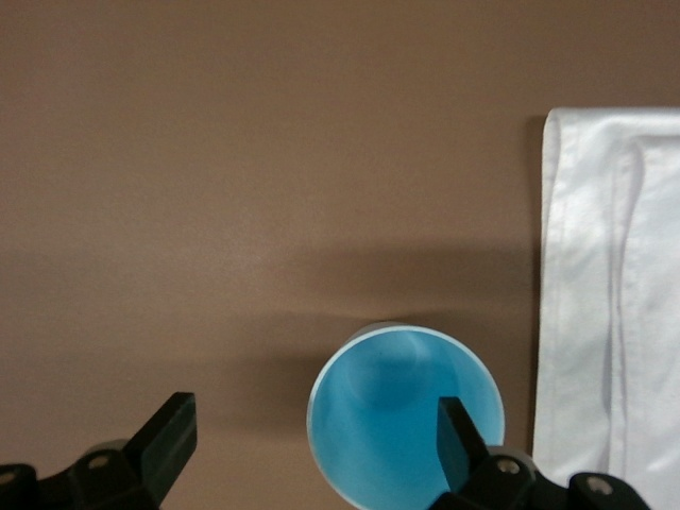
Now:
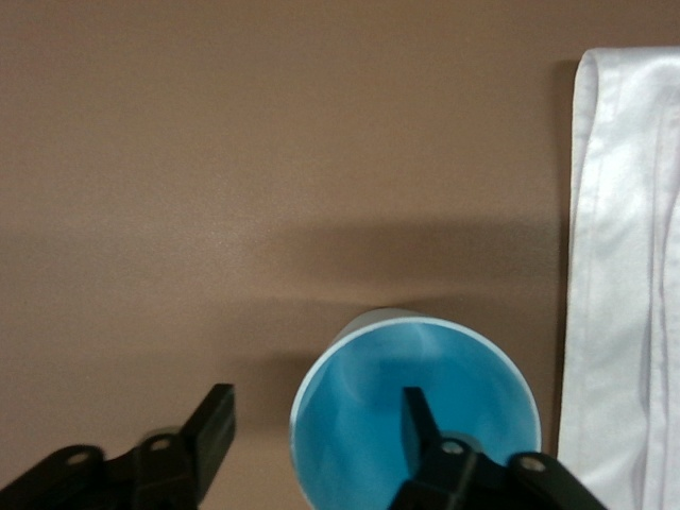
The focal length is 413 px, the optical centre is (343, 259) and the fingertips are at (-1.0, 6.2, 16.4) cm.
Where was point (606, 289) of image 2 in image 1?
[572, 307]
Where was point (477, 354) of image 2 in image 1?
[461, 360]
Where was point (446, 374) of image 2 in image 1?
[436, 378]
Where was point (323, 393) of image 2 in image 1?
[330, 391]
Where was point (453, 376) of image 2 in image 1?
[441, 380]
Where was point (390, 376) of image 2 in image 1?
[388, 379]
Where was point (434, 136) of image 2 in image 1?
[426, 177]
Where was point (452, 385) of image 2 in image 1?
[440, 386]
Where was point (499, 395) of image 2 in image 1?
[477, 397]
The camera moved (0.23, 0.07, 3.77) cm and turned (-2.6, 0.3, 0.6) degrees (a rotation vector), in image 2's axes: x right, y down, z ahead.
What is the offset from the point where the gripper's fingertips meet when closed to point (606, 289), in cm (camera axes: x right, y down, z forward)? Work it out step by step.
Same point in image 1: (572, 307)
Lens distortion: small
Corrected for the turn = (572, 307) rotated by (2.6, -0.3, -0.6) degrees = (569, 286)
Parallax in x = 569 - 606 = -37 px
Pixels from centre = 569 - 343 = 226 px
Depth = (focal length * move right - pixels from centre * move ahead) / parallax = (413 * 0.23 - 226 * 3.77) / (-37) = (94.99 - 852.02) / (-37) = -757.03 / (-37) = 20.5 cm
Right of the camera = (x - centre x) * depth / focal length = (606 - 343) * 20.5 / 413 = 13.1 cm
Down from the camera = (y - centre y) * depth / focal length = (289 - 259) * 20.5 / 413 = 1.5 cm
Offset = (right, down, depth) - fingertips = (13.1, 1.5, 20.5) - (-1.0, 6.2, 16.4) = (14.1, -4.7, 4.1) cm
Between the fingers? no
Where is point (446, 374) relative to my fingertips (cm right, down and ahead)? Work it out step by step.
Same point in image 1: (436, 378)
Lens distortion: small
Corrected for the turn = (436, 378) rotated by (2.6, -0.3, -0.6) degrees = (434, 357)
Parallax in y = 357 - 374 = -17 px
Pixels from centre = 357 - 259 = 98 px
Depth = (focal length * move down - pixels from centre * move ahead) / parallax = (413 * 0.07 - 98 * 3.77) / (-17) = (28.91 - 369.46) / (-17) = -340.55 / (-17) = 20.0 cm
Right of the camera = (x - centre x) * depth / focal length = (446 - 343) * 20.0 / 413 = 5.0 cm
Down from the camera = (y - centre y) * depth / focal length = (374 - 259) * 20.0 / 413 = 5.6 cm
Offset = (right, down, depth) - fingertips = (5.0, 5.6, 20.0) - (-1.0, 6.2, 16.4) = (6.0, -0.6, 3.6) cm
Between the fingers? no
